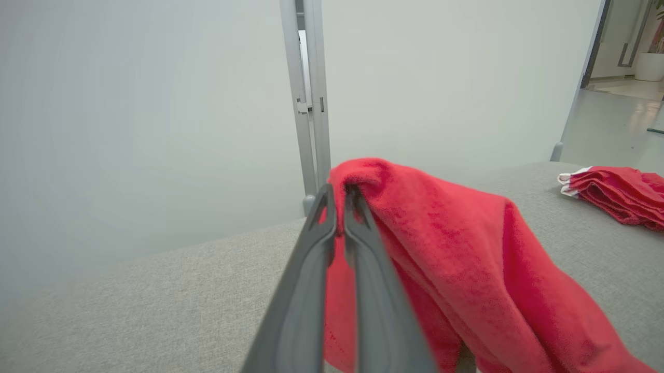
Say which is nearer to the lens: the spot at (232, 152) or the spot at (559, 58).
Going with the spot at (232, 152).
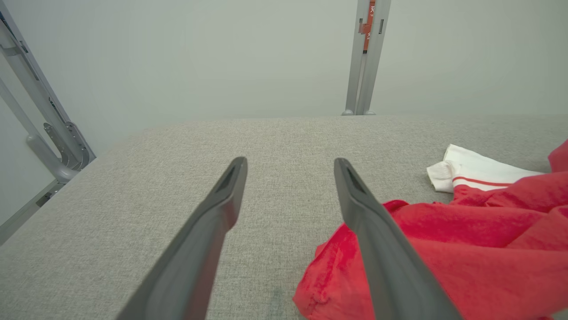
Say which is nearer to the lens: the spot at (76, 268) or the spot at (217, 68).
Going with the spot at (76, 268).
